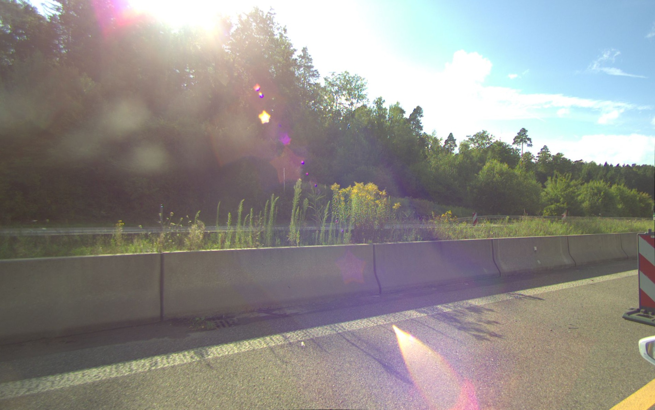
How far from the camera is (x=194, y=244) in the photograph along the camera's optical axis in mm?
5024

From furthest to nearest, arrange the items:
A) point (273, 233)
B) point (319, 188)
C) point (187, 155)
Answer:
1. point (319, 188)
2. point (187, 155)
3. point (273, 233)

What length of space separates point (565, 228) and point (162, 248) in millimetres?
11252

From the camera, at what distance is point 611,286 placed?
520cm

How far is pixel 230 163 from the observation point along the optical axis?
97.7 feet

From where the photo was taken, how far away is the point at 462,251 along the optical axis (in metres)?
7.44

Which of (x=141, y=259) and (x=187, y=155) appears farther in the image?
(x=187, y=155)

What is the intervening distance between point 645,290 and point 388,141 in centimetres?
5584

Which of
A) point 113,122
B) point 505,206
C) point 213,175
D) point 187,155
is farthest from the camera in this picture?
point 505,206

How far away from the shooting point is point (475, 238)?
7.69 meters

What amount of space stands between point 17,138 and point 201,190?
10.9 metres

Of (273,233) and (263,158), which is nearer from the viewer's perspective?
(273,233)

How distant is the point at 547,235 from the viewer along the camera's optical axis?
9.26 m

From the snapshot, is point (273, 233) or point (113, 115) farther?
point (113, 115)

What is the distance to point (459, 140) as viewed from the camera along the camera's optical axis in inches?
2893

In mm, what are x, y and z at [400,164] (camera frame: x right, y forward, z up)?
(12622, 60016, 7446)

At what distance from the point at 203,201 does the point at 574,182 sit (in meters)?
56.4

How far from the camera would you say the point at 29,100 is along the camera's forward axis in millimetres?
20802

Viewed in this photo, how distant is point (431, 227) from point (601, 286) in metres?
3.88

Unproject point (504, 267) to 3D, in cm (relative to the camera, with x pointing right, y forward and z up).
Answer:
(415, 798, -135)

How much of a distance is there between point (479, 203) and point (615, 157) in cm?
4238

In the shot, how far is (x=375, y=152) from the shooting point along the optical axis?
53.7m

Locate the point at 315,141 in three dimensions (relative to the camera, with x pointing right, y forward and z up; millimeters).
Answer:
(-2444, 54485, 10314)
